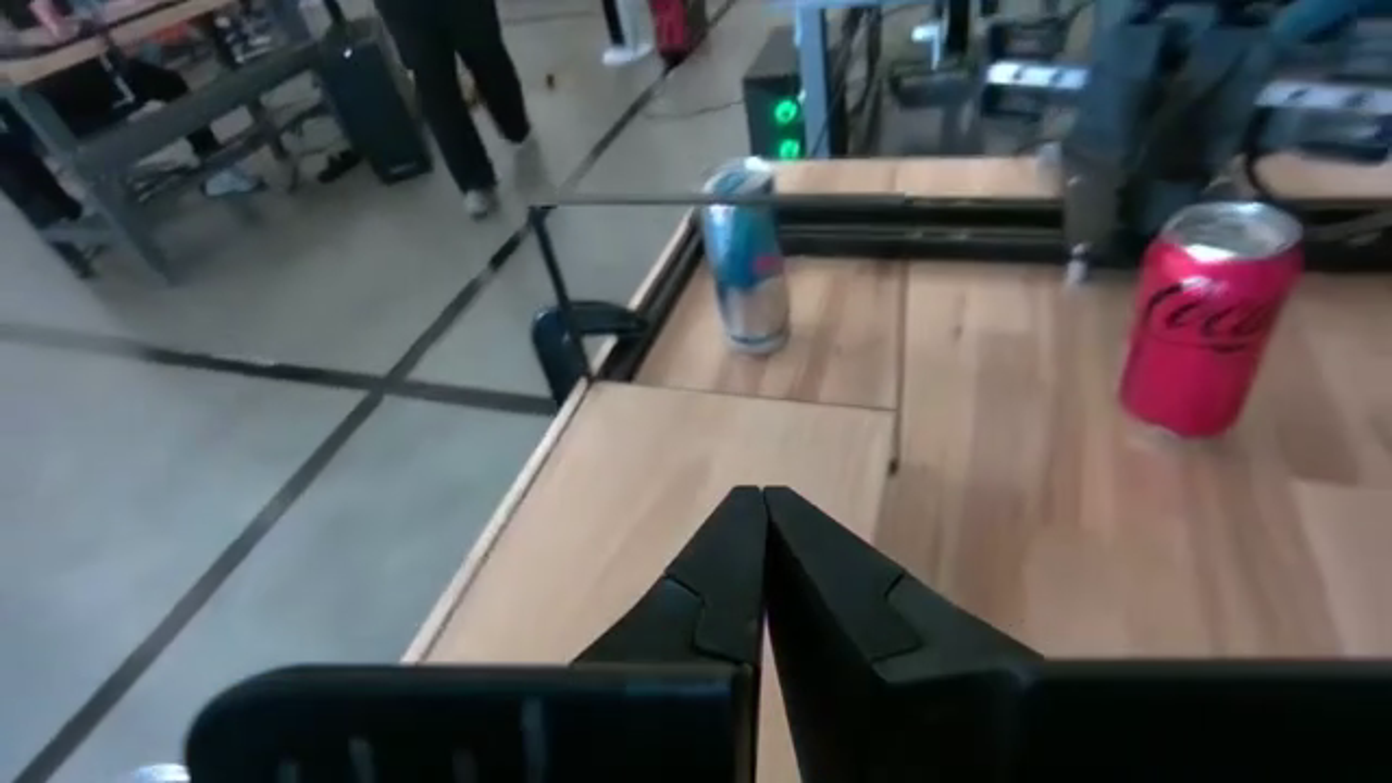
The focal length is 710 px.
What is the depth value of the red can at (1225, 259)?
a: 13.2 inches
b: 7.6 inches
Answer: a
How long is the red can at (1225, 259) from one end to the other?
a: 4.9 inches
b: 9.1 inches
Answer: a
